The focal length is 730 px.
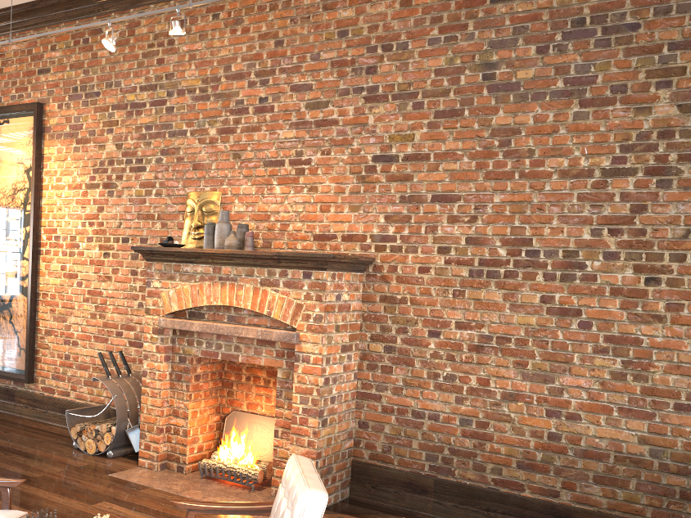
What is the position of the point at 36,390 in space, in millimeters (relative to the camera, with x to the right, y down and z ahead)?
(-3339, 1420, 7652)

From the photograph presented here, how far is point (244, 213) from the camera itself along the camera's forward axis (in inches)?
249

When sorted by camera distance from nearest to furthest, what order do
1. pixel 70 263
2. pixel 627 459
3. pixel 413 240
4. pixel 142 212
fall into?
pixel 627 459, pixel 413 240, pixel 142 212, pixel 70 263

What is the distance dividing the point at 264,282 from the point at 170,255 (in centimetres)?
95

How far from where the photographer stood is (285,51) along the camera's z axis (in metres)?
6.17

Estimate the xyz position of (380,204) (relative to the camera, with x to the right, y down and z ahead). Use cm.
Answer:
(27, -41, 565)

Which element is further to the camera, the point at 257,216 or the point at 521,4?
the point at 257,216

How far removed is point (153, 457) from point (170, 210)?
88.7 inches

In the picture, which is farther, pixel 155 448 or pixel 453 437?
pixel 155 448

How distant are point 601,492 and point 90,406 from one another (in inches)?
194

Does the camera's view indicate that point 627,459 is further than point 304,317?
No

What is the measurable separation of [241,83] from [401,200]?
1894mm

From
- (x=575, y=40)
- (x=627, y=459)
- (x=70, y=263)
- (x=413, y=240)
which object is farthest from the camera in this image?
(x=70, y=263)

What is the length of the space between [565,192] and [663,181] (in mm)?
597

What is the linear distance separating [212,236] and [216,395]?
1387 mm

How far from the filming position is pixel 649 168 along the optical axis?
4692mm

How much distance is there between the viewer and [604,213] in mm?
4812

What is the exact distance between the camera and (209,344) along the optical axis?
19.3 feet

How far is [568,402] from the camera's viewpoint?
191 inches

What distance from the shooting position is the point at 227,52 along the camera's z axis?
648 centimetres

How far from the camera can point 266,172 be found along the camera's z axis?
20.4 ft

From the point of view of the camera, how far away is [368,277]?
18.6 ft

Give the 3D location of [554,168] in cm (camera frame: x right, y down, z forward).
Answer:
(140, -61, 499)
